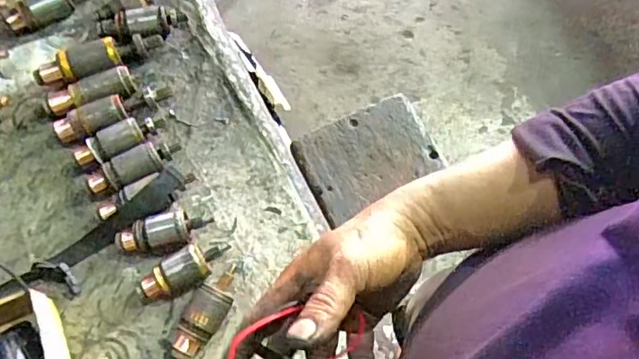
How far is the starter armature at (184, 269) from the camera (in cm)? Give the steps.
Endpoints: (141, 295), (229, 245)
Physical size: about 14.4 cm
Apparent size = sqrt((229 - 141)^2 + (295 - 245)^2) = 101 px
Focal length: about 540 px
Depth = focal length * physical size / apparent size = 540 * 14.4 / 101 = 77.0 cm
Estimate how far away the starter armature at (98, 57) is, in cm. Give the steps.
Endpoints: (35, 80), (160, 35)
Physical size: about 22.5 cm
Apparent size = sqrt((160 - 35)^2 + (80 - 35)^2) = 133 px
Depth = focal length * physical size / apparent size = 540 * 22.5 / 133 = 91.4 cm
